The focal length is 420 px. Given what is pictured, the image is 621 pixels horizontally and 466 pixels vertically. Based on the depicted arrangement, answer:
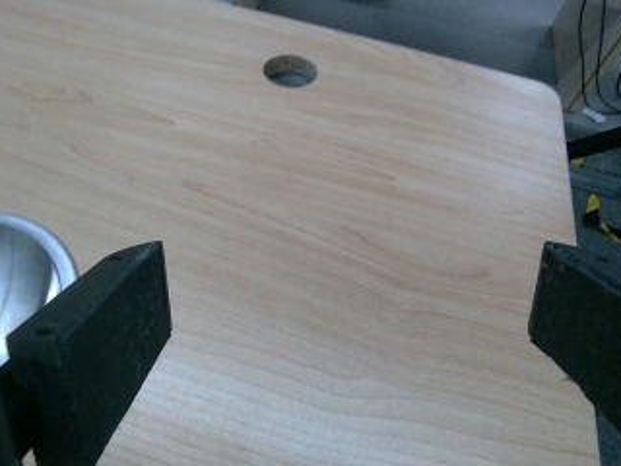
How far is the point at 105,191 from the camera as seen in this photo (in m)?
0.29

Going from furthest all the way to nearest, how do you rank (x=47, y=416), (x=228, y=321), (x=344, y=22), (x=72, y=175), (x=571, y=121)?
1. (x=344, y=22)
2. (x=571, y=121)
3. (x=72, y=175)
4. (x=228, y=321)
5. (x=47, y=416)

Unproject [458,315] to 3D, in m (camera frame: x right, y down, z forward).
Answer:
(0.091, 0.050, 0.257)

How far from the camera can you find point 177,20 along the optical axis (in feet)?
1.37

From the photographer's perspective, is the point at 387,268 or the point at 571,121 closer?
the point at 387,268

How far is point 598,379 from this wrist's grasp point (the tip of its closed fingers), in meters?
0.06

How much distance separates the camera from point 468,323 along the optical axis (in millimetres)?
255

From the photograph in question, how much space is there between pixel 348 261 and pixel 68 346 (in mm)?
219

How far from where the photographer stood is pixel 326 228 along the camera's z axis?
0.938 ft

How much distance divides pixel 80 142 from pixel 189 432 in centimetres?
22.4

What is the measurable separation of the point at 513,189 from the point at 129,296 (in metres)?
0.31

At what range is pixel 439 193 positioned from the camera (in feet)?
1.03

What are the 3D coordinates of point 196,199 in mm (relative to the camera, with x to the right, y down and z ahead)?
(-78, -23, 290)

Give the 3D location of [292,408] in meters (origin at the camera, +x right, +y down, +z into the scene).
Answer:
(-0.010, 0.091, 0.218)

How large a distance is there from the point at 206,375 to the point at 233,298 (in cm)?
4.7

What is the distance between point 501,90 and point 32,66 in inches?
16.54

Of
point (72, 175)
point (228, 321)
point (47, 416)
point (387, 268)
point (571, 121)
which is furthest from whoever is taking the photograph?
point (571, 121)

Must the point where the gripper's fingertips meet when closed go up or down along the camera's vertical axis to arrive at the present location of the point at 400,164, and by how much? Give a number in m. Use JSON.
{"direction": "up", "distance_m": 0.060}

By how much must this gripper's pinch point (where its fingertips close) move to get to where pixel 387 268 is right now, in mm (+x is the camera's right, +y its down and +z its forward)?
(40, 17, 160)

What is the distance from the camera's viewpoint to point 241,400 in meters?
0.22

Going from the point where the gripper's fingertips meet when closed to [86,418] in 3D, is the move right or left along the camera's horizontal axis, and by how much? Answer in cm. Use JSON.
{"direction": "left", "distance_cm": 4.5}

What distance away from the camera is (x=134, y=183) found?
11.55 inches

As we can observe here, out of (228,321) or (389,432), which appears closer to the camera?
(389,432)

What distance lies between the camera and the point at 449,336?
24.9 centimetres

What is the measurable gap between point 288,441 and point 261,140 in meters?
0.21

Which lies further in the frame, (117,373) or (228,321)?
(228,321)

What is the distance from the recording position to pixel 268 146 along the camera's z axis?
0.33 meters
